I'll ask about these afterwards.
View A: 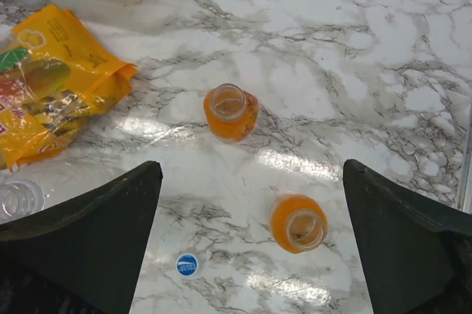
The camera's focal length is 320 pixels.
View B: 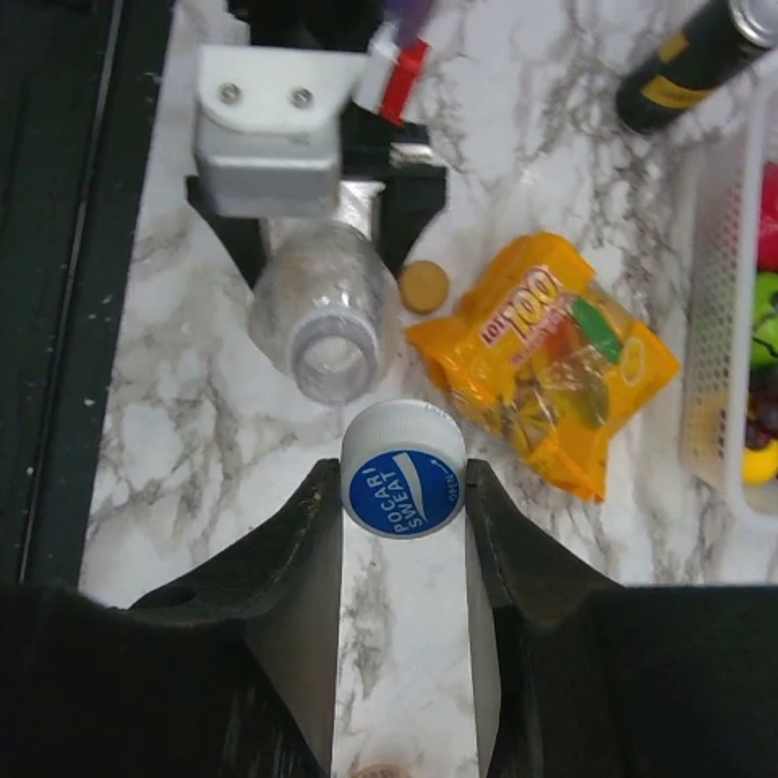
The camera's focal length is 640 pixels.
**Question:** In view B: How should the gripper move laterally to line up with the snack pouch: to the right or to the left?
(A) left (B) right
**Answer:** B

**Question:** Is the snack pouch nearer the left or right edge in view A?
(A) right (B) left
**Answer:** B

